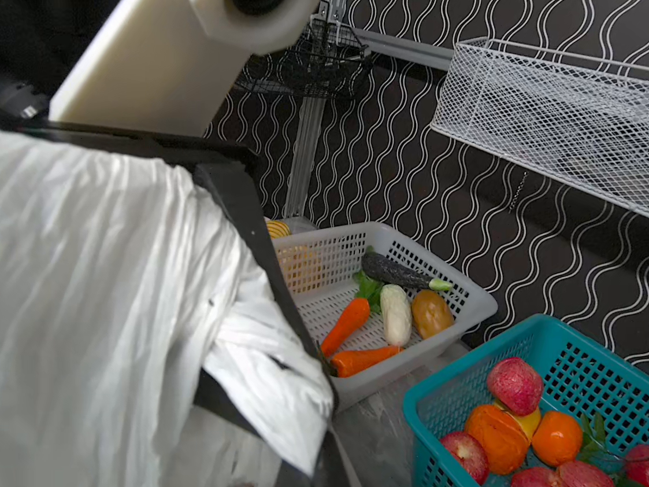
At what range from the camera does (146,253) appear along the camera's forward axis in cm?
8.7

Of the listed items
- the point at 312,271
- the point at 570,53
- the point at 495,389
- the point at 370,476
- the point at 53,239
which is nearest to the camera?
the point at 53,239

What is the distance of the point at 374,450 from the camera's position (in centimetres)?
45.2

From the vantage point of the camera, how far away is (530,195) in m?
0.597

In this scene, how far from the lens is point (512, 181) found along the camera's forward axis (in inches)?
24.09

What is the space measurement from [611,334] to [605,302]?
0.130ft

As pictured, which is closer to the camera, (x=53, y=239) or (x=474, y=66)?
(x=53, y=239)

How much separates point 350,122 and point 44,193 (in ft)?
2.665

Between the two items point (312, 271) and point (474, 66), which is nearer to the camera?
point (474, 66)

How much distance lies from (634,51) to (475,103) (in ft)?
0.659

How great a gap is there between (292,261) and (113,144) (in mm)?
507

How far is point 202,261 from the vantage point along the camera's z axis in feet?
0.317

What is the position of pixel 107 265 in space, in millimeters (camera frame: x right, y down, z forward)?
(-44, 4, 77)

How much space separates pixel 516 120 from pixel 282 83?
44.6 cm

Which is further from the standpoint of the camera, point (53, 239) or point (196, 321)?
point (196, 321)

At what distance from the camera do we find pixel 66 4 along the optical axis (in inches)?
5.36

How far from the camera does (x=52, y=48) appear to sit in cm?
14.0

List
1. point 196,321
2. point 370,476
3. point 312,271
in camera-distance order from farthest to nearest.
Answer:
point 312,271 > point 370,476 > point 196,321

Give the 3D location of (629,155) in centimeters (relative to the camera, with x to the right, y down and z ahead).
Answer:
(29.6, -8.0, 38.6)

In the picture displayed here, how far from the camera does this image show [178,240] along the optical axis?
0.306 feet

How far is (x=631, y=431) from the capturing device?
51.5cm

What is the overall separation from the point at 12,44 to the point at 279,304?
135mm

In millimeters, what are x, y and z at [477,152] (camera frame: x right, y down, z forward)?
(251, -143, 649)
